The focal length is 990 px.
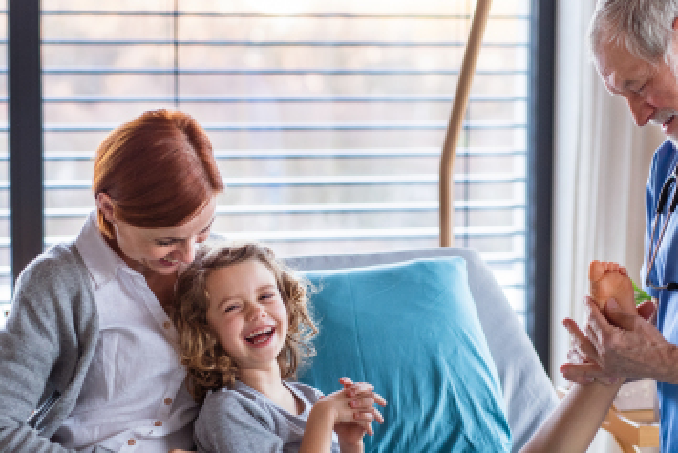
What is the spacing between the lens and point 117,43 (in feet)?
9.38

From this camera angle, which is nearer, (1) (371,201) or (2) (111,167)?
(2) (111,167)

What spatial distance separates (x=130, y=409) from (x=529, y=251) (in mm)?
1788

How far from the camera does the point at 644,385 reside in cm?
248

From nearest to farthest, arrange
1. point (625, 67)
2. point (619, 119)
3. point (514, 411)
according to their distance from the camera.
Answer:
point (625, 67)
point (514, 411)
point (619, 119)

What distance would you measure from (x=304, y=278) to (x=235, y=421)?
53cm

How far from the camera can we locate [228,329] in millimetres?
1744

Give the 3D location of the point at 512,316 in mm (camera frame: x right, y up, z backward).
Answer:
(415, -214, -2369)

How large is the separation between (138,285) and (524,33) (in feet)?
6.00

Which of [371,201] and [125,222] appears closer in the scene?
[125,222]

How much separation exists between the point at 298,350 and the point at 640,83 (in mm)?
808

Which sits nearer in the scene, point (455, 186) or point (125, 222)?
point (125, 222)

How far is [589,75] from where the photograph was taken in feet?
9.42

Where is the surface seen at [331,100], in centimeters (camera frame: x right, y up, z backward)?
(-2, 38, -301)

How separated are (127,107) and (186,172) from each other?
134 cm

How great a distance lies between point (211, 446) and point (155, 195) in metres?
0.44

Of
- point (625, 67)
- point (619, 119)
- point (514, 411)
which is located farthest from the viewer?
point (619, 119)

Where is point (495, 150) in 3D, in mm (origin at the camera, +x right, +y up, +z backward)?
(496, 242, -3144)

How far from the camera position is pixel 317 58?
299cm

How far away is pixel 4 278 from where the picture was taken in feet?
9.46

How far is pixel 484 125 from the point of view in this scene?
3.13 metres

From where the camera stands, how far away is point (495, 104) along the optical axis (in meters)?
3.14

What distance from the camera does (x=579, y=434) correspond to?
1.75 meters
